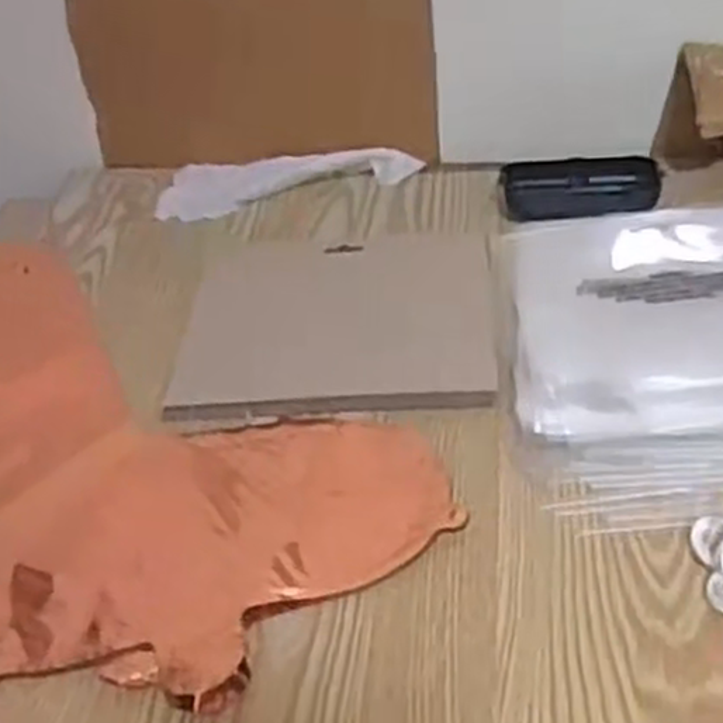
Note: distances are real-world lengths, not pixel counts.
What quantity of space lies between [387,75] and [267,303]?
0.728 ft

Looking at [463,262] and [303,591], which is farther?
[463,262]

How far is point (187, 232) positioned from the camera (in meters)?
0.773

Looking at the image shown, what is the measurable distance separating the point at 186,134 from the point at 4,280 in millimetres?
206

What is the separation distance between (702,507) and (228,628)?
237 millimetres

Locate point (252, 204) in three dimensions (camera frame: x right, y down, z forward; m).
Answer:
(-0.085, -0.123, 0.800)

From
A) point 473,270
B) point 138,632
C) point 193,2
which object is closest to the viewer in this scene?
point 138,632

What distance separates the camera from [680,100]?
773 millimetres

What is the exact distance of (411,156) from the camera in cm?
80.7

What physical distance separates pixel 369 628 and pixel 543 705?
8.5cm

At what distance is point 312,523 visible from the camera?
524mm

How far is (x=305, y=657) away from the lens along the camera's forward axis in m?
0.470

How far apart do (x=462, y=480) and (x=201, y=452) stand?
0.149m

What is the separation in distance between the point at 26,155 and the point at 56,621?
66.1 centimetres

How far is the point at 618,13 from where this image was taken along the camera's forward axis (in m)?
0.766

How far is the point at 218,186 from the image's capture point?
2.661 ft

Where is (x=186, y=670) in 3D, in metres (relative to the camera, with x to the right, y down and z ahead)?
(-0.077, 0.135, 0.459)

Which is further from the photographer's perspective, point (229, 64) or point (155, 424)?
point (229, 64)

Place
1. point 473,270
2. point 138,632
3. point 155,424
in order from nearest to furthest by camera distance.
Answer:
1. point 138,632
2. point 155,424
3. point 473,270

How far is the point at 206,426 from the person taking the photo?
0.604 m

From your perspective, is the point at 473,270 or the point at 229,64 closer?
the point at 473,270

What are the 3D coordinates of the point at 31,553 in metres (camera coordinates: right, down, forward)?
(-0.170, 0.099, 0.535)

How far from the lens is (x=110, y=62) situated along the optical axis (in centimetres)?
81.4
